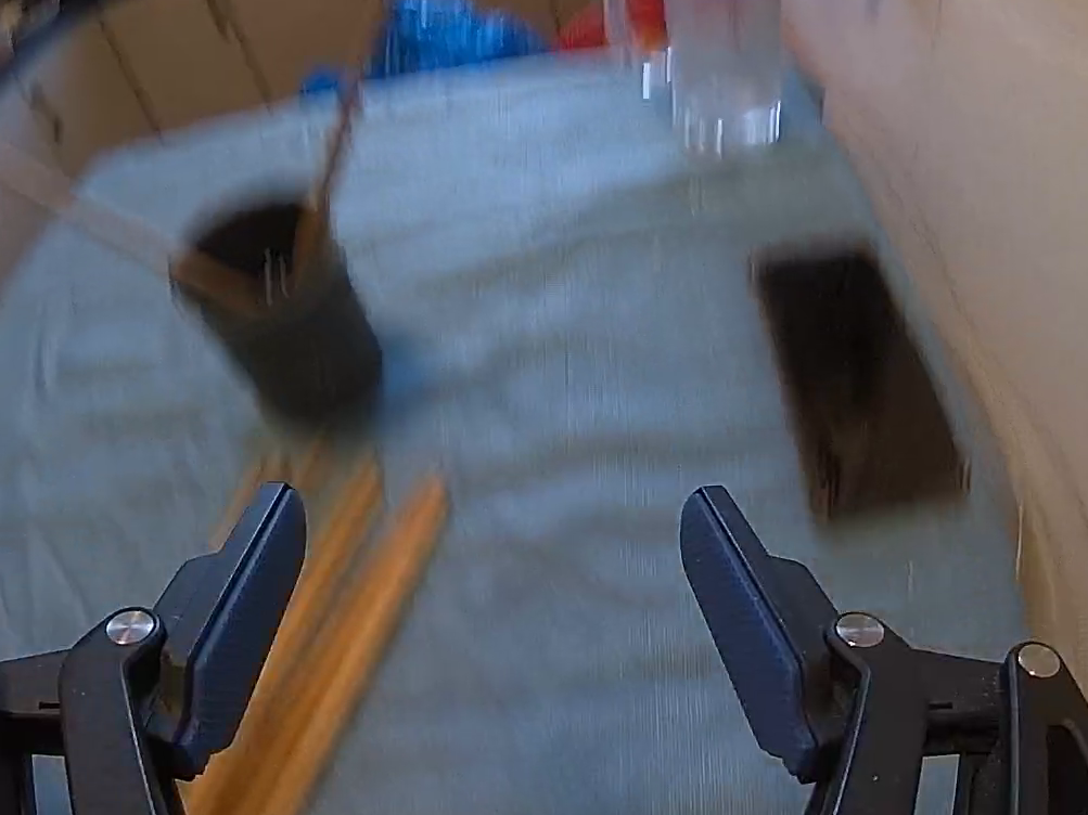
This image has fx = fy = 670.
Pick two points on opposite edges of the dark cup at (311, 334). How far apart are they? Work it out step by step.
Real size ~ 12.1 cm
Edge pixels: (215, 216), (366, 402)
Size in pixels = sqrt((366 - 215)**2 + (402 - 216)**2) = 240 px
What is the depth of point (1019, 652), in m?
0.061
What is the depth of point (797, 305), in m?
0.320
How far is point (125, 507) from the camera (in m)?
0.322
